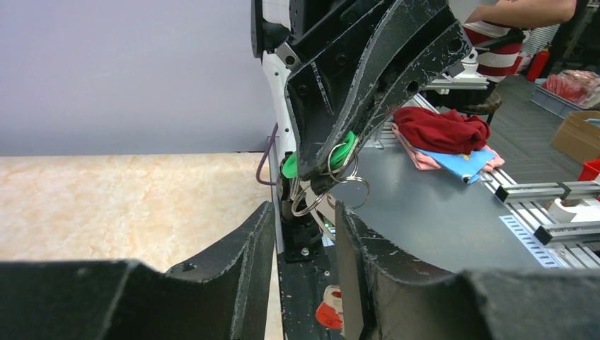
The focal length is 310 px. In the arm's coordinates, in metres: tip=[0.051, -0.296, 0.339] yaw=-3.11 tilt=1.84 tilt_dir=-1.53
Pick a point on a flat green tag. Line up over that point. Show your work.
Flat green tag: pixel (342, 151)
Going straight down, the gripper lands: below the image
Gap right in the image ≈ 0.017 m
Gap up in the image ≈ 0.013 m
Image right, in the arm's axes = (cos(yaw), sin(yaw)) = (cos(-3.11), sin(-3.11)) = (-1.000, -0.032)
Image up, in the arm's axes = (-sin(yaw), cos(yaw)) = (0.032, -1.000)
Move = gap right × image right + gap up × image up = 0.017 × (-1.000, -0.032) + 0.013 × (0.032, -1.000) = (-0.017, -0.014) m
New position = tip + move = (0.051, -0.296) + (-0.017, -0.014) = (0.034, -0.310) m
Distance to move = √((-0.017)² + (-0.014)²) = 0.022 m
Lined up to begin with (within 0.02 m)? 0.022 ≥ 0.02, so no
